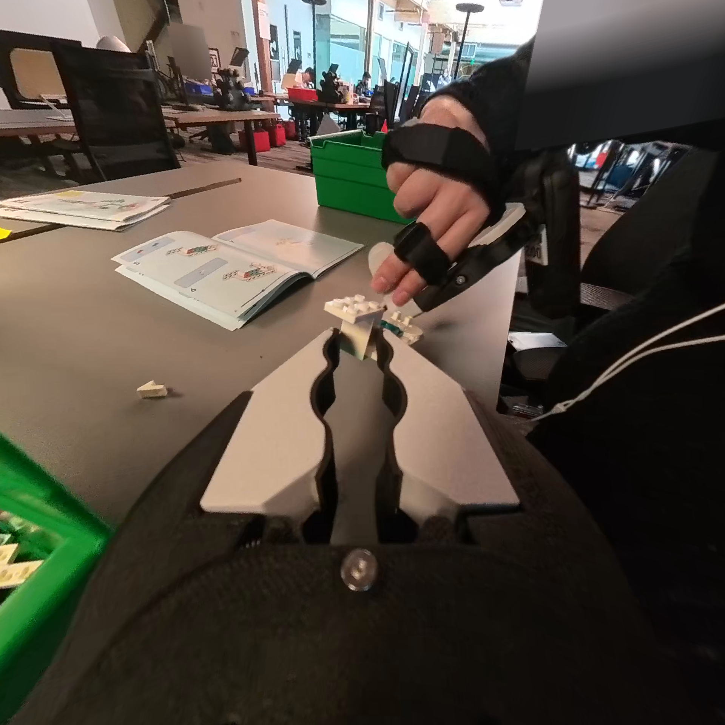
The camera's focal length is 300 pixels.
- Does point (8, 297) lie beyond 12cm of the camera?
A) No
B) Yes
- B)
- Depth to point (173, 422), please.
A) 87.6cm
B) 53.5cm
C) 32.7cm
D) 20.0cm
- D)
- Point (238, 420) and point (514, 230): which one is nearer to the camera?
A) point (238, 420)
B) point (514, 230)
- A)
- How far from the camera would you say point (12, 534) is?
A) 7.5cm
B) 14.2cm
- B)
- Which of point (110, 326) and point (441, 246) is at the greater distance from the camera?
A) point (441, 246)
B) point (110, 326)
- B)
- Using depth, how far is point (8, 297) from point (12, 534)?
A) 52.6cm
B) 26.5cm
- B)
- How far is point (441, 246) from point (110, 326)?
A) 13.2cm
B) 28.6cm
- B)
